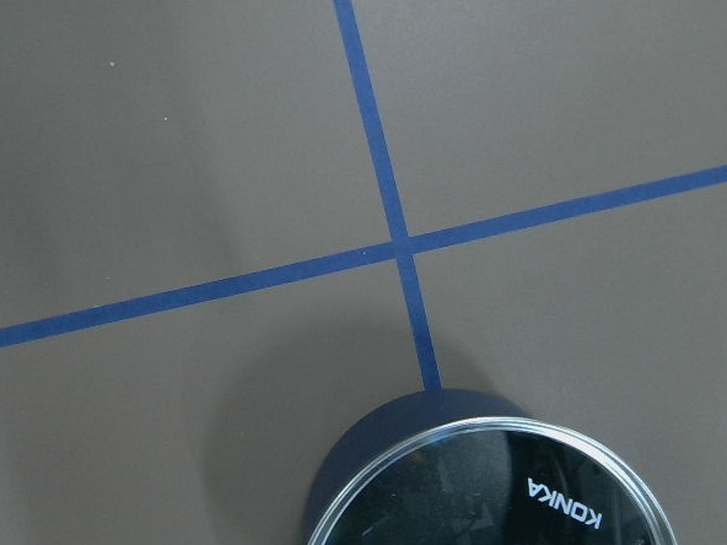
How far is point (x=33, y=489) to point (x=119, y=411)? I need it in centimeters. It comes to 6.4 cm.
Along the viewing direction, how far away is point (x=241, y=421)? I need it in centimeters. I'd estimate 32.4 cm.
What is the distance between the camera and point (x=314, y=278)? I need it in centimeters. 32.6 cm or so.
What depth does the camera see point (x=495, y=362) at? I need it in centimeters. 33.8 cm from the camera.
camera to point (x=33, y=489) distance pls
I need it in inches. I'd say 12.4 in.
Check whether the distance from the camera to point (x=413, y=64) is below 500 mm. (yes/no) yes
